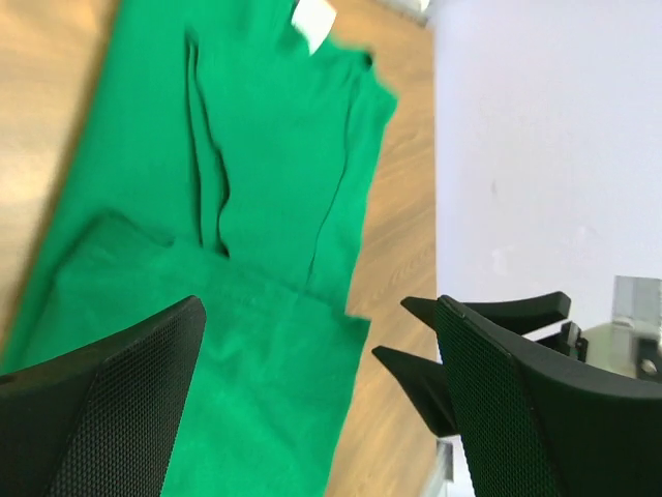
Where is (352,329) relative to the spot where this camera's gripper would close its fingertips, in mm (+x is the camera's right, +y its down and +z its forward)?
(22, 50, 209)

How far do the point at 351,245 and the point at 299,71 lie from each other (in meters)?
0.150

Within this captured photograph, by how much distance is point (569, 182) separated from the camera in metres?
0.537

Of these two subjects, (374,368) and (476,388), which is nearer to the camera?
(476,388)

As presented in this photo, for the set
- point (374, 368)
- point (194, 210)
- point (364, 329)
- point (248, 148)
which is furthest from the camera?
point (374, 368)

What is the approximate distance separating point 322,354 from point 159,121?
218 millimetres

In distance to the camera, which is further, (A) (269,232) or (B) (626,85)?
(B) (626,85)

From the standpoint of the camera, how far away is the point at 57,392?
7.1 cm

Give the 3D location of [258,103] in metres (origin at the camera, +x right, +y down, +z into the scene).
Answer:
(-0.050, -0.100, 0.266)

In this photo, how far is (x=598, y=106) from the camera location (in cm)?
49.8

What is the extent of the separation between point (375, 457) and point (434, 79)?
50.4 cm

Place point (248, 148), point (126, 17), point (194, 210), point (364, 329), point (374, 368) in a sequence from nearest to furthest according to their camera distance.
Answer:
point (126, 17) < point (194, 210) < point (248, 148) < point (364, 329) < point (374, 368)

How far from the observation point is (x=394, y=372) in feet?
0.999

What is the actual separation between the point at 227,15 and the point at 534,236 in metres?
0.502

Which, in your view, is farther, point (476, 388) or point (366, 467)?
point (366, 467)

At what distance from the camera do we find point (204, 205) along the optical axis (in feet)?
0.764

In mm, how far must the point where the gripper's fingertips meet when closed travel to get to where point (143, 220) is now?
112

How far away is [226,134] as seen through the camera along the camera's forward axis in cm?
24.2

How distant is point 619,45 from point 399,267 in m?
0.366

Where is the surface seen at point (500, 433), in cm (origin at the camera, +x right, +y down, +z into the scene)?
(3.7, 4.0, 9.0)

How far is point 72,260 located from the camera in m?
0.176

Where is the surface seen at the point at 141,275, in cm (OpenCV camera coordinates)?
(-9.7, 1.1, 20.2)

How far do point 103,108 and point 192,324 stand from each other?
11.9 centimetres

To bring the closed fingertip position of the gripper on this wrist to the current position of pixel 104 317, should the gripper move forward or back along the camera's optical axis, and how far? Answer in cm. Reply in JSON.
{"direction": "forward", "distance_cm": 3.8}

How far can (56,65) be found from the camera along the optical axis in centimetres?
16.9

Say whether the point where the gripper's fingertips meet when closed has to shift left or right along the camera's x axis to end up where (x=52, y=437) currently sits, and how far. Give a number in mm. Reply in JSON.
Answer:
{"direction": "left", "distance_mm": 43}

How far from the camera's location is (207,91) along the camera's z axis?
9.08 inches
